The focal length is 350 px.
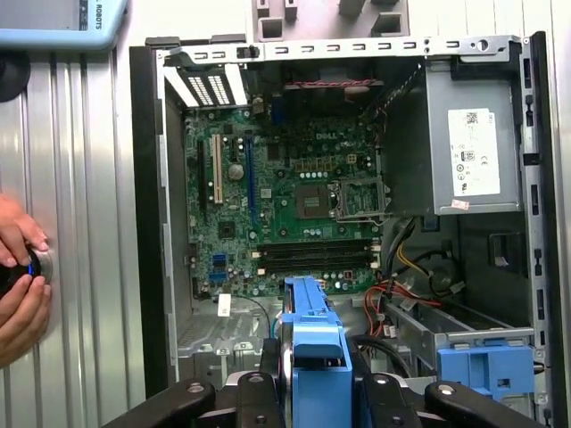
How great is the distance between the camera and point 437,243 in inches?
18.24

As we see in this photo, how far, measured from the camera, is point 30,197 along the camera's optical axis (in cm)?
46.2

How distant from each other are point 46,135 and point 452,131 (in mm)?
490

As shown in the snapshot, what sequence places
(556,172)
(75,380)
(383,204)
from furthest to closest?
(75,380) > (383,204) > (556,172)

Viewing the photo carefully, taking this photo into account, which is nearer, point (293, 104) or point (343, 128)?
point (293, 104)

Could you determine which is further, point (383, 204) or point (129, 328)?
point (129, 328)

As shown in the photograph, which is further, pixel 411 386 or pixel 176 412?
pixel 411 386

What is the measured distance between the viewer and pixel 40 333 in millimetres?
450

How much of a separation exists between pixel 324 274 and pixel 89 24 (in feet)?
1.396

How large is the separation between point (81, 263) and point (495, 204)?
1.599 feet

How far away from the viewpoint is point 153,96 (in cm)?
29.5

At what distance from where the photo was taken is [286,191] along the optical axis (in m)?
0.450

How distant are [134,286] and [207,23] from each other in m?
0.365

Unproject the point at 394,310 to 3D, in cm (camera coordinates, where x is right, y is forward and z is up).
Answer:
(12.1, 39.1, -10.2)

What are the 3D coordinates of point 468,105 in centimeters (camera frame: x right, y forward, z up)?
(16.5, 31.5, 10.2)

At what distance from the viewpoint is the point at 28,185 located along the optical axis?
0.463m

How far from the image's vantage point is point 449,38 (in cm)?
30.1

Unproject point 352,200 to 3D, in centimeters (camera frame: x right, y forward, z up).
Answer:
(8.6, 45.0, 2.4)

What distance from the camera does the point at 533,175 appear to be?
0.305 m

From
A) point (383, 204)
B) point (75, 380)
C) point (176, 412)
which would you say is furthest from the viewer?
point (75, 380)

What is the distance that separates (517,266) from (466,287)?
142 millimetres

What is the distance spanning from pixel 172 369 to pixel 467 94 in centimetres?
35.4

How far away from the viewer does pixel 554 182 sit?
0.301 meters
